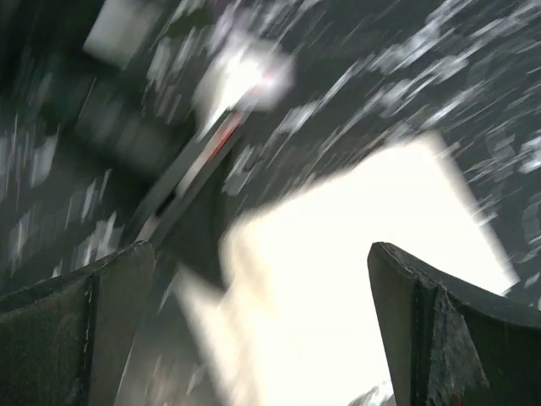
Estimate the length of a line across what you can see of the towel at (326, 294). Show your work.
Real size ≈ 27.3 cm
Edges: (205, 352), (482, 221)
Size in pixels = sqrt((482 - 205)^2 + (352 - 221)^2) = 306 px
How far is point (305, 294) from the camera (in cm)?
29.3
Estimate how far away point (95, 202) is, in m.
0.310
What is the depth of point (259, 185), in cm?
33.2
